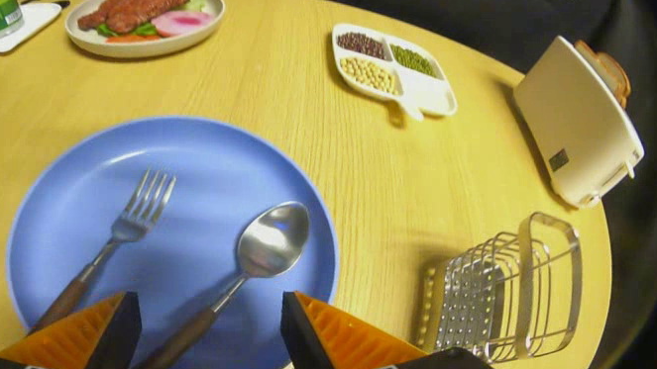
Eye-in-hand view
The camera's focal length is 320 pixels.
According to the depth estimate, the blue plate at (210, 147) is 8.8 inches from the camera.
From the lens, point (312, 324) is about 4.7 inches away.
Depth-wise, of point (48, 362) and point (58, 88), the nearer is point (48, 362).
